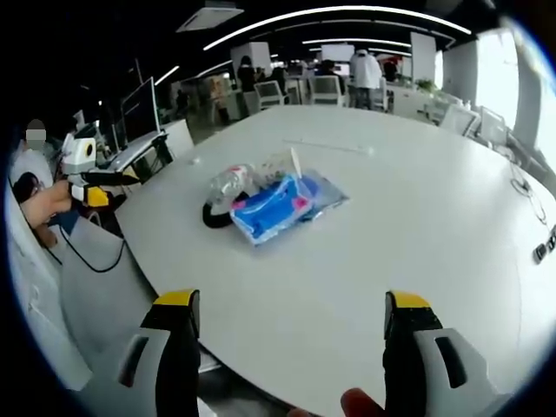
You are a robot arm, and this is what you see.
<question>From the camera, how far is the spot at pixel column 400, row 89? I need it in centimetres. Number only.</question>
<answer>203.0</answer>
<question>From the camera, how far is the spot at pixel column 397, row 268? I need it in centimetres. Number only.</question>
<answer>23.0</answer>
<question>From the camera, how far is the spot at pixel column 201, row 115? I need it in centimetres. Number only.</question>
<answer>418.1</answer>
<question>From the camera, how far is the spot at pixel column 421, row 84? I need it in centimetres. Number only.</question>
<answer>202.0</answer>
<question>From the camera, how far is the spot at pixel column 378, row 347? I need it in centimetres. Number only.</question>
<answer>15.8</answer>
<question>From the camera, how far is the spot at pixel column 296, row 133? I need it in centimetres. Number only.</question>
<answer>65.6</answer>
